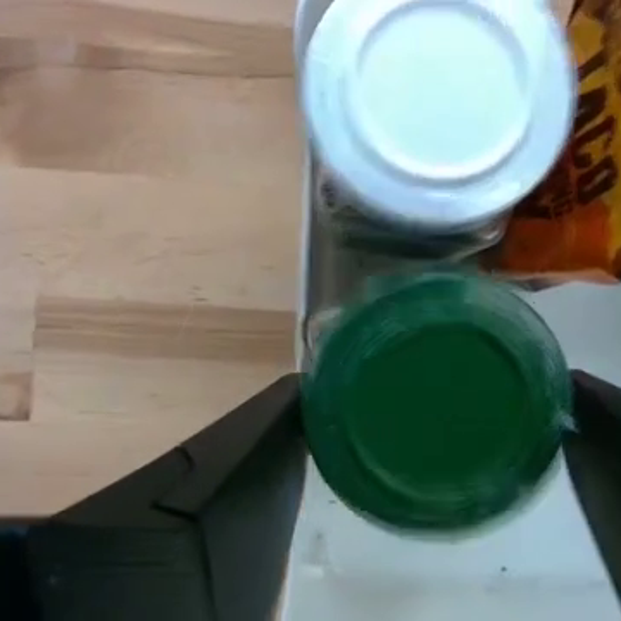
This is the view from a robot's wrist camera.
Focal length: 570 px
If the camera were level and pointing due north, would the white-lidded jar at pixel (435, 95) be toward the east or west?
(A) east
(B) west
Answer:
A
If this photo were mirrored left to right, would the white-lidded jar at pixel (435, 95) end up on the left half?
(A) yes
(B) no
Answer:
A
